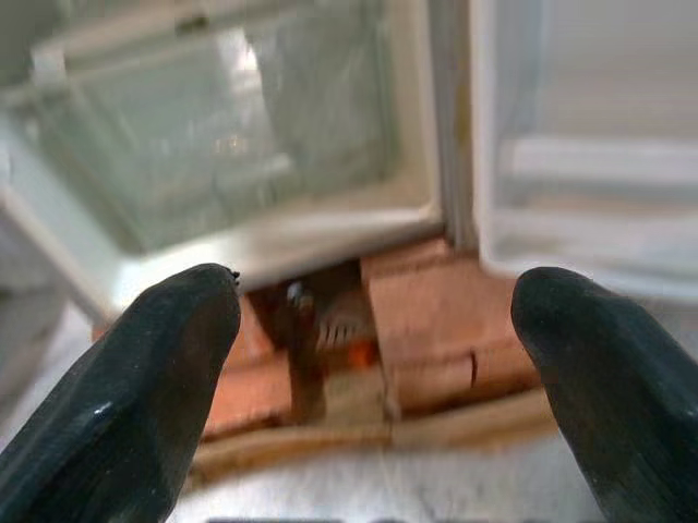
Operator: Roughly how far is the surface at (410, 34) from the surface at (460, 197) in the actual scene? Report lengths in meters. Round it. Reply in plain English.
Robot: As the crow flies, the surface at (410, 34) to the surface at (460, 197) is 0.16 meters.
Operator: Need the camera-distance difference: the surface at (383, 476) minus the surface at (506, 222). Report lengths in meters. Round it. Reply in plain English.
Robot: The surface at (383, 476) is more remote from the camera than the surface at (506, 222) by 0.21 meters.
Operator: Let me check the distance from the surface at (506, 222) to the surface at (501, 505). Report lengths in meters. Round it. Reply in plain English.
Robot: The distance from the surface at (506, 222) to the surface at (501, 505) is 0.36 meters.
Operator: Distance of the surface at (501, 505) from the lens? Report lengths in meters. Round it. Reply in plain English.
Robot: From where the picture was taken, the surface at (501, 505) is about 0.51 meters away.
